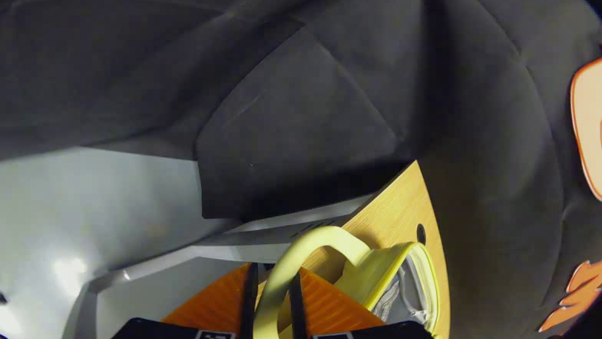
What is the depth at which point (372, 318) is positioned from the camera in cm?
8.1

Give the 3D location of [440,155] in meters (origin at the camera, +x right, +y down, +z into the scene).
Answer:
(0.320, -0.033, 0.498)

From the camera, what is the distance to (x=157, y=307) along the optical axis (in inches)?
23.27

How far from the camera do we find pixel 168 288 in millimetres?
645

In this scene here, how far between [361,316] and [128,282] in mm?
815

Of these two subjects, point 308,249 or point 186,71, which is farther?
point 186,71

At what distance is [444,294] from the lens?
517 mm

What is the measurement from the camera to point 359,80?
49.8cm

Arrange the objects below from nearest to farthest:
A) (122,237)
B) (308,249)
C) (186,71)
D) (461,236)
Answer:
(308,249), (186,71), (461,236), (122,237)

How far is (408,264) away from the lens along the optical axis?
227 mm

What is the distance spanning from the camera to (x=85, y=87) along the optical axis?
296 millimetres

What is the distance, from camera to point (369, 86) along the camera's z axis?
503 millimetres

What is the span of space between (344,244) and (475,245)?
525mm

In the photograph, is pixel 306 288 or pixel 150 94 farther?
pixel 150 94

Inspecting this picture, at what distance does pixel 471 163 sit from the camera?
1.451 feet

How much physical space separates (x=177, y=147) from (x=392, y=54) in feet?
2.270

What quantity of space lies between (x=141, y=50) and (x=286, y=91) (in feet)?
1.073

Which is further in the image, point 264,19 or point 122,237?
point 122,237

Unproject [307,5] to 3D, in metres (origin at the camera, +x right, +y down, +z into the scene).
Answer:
(0.021, -0.336, 0.355)

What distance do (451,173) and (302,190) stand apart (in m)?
0.397

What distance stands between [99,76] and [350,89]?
0.512 meters

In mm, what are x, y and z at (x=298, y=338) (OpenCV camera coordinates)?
(1, 69, 69)

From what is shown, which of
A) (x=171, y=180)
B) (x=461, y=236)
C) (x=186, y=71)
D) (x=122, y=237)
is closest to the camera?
(x=186, y=71)
